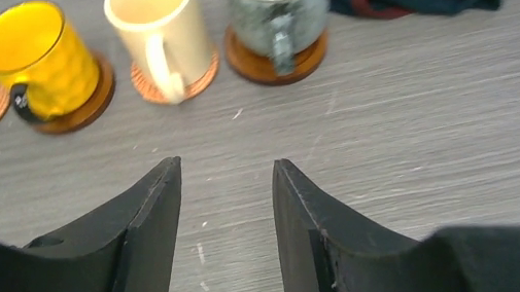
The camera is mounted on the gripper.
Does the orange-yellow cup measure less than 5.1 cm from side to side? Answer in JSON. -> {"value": false}
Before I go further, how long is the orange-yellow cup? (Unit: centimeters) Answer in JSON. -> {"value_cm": 11.5}
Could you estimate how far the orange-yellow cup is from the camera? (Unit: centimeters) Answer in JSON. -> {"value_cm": 42.0}
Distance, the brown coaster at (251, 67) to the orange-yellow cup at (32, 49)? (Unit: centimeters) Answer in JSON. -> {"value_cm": 22.9}
